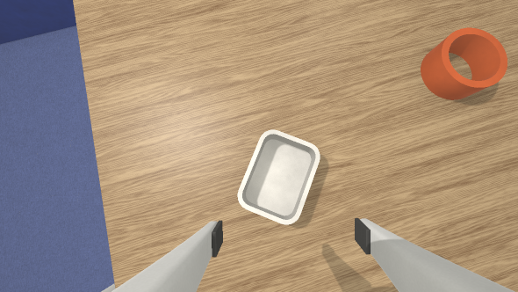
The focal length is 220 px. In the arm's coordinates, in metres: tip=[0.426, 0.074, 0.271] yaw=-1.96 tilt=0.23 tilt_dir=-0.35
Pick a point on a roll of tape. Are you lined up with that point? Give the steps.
Roll of tape: at (474, 54)
Where the gripper would land: (279, 202)
Error right in the picture ≈ 0.322 m
Error up in the picture ≈ 0.232 m
Picture right, in the arm's axes = (cos(yaw), sin(yaw)) = (cos(-1.96), sin(-1.96)) = (-0.379, -0.925)
Picture up, in the arm's axes = (-sin(yaw), cos(yaw)) = (0.925, -0.379)
Move = error right × picture right + error up × picture up = 0.322 × (-0.379, -0.925) + 0.232 × (0.925, -0.379) = (0.093, -0.386) m
Target = tip + move = (0.426, 0.074) + (0.093, -0.386) = (0.519, -0.312) m
Length of the move = √(0.093² + (-0.386)²) = 0.397 m
Lined up (within 0.02 m)? 0.397 ≥ 0.02, so no
